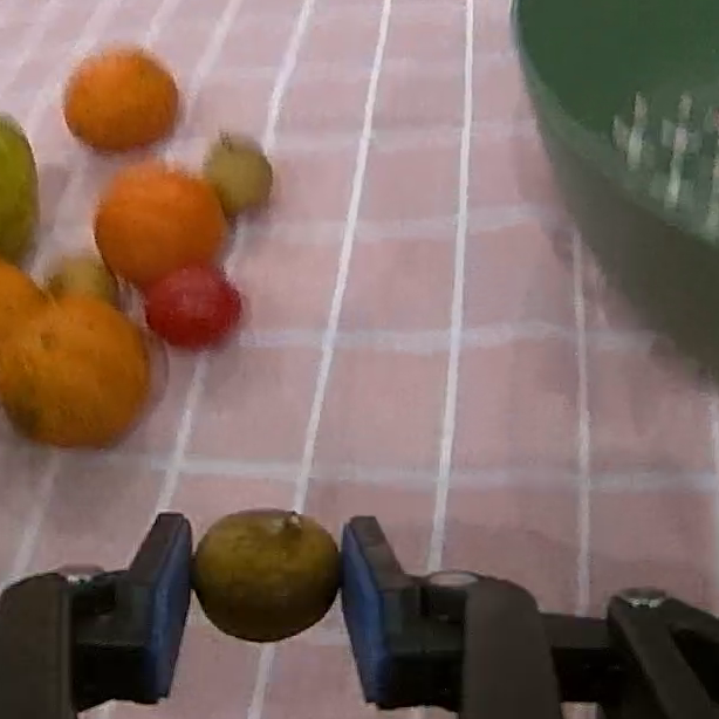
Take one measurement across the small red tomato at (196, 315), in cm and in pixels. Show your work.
Actual size ≈ 2.6 cm
Endpoints: (179, 270), (209, 350)
Size in pixels = √((209 - 179)² + (350 - 270)²) = 85 px
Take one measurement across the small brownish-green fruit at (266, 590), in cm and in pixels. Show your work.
Actual size ≈ 2.0 cm
Endpoints: (266, 509), (266, 643)
Size in pixels = 643 - 509 = 134 px
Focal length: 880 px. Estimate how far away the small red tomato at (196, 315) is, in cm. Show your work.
Depth = focal length · actual size / size in pixels = 880 · 2.6 / 85 = 26.9 cm
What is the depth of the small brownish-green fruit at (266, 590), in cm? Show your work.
Depth = focal length · actual size / size in pixels = 880 · 2.0 / 134 = 13.1 cm
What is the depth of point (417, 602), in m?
0.100
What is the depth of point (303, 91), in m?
0.355
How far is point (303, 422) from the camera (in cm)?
25.4
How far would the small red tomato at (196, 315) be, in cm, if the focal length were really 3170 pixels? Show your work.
Depth = focal length · actual size / size in pixels = 3170 · 2.6 / 85 = 97.0 cm
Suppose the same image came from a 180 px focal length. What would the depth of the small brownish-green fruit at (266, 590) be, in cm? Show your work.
Depth = focal length · actual size / size in pixels = 180 · 2.0 / 134 = 2.7 cm
